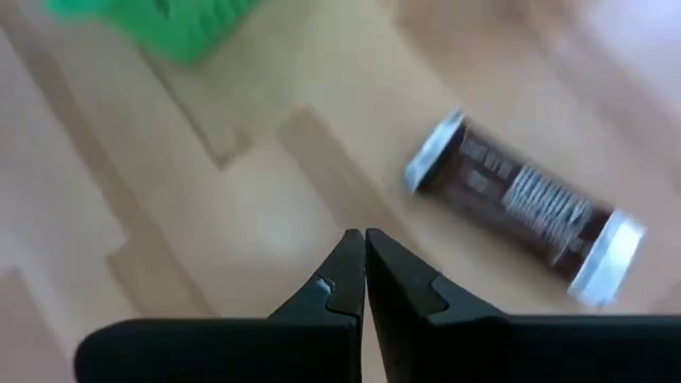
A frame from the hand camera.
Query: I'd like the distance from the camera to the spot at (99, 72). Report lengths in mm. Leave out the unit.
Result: 144
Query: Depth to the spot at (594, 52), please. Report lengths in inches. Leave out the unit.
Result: 5
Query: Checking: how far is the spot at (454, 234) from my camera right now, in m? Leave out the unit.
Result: 0.12
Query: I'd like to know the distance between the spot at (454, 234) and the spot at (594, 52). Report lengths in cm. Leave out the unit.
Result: 9
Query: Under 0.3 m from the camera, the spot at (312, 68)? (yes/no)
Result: Yes.
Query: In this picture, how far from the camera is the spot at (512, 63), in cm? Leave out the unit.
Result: 13
